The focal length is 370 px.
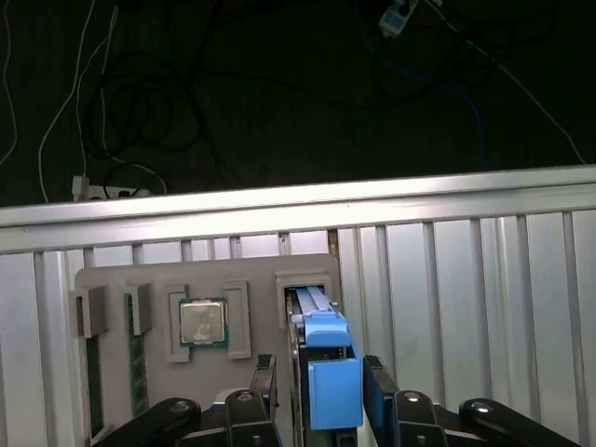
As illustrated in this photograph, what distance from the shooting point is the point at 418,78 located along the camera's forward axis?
44.38 inches

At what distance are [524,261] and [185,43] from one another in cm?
113.6

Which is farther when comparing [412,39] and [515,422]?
[412,39]

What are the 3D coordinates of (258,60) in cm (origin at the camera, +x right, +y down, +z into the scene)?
(-12.0, -50.9, 111.6)

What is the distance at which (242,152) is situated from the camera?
1122mm

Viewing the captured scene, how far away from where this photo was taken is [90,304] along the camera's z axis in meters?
0.266

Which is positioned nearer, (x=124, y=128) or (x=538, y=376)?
(x=538, y=376)

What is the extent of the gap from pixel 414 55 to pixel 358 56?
0.173 meters

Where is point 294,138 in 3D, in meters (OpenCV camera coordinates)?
(-0.010, -0.274, 1.123)

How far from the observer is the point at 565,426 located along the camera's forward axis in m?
0.304

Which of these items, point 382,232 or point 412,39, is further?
point 412,39

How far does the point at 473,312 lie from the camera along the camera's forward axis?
0.995 feet

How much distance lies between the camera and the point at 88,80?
112.5 centimetres

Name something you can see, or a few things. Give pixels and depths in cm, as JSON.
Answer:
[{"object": "grey plastic tray", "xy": [187, 280], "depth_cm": 28.7}]

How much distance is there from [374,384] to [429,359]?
19.9 cm

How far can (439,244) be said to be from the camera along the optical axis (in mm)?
303

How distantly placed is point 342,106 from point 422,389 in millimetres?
965

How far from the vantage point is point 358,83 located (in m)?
1.124
